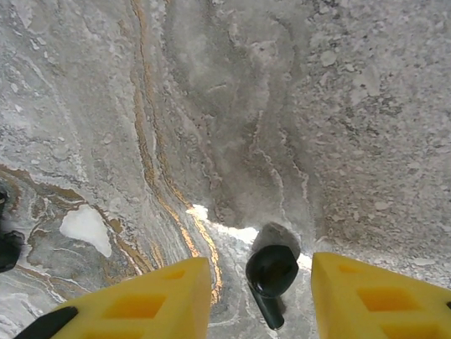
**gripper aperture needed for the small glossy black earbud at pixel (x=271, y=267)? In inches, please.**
0.5

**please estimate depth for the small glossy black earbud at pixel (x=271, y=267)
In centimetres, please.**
10.0

